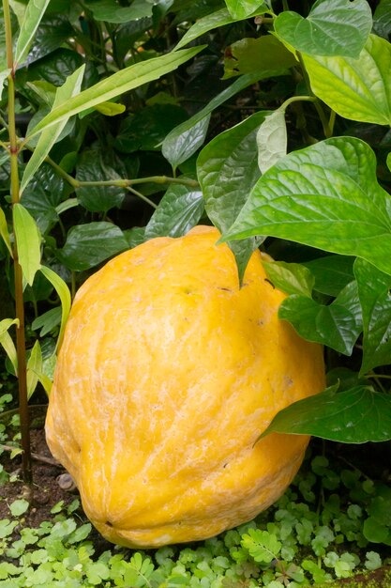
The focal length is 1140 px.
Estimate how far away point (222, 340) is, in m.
0.978
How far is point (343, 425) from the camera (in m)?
0.914
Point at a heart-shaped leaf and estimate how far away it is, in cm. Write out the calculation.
Position in the image: (231, 178)
Edges: (234, 126), (240, 276)
Size in pixels = sqrt((240 - 234)**2 + (276 - 126)**2) = 150 px
Real size ~ 12.8 cm
Depth = focal length * real size / size in pixels = 1140 * 12.8 / 150 = 97.3 cm
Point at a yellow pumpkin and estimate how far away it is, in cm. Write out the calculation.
Position in the image: (178, 393)
Edges: (158, 545), (201, 226)
Size in pixels = sqrt((201 - 158)**2 + (545 - 226)**2) = 322 px
Real size ~ 27.5 cm
Depth = focal length * real size / size in pixels = 1140 * 27.5 / 322 = 97.4 cm
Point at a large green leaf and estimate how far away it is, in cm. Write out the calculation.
Position in the image: (116, 85)
Edges: (26, 138), (203, 46)
Size in pixels = sqrt((203 - 26)**2 + (138 - 46)**2) = 199 px
Real size ~ 16.8 cm
Depth = focal length * real size / size in pixels = 1140 * 16.8 / 199 = 96.2 cm
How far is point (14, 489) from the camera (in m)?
1.124
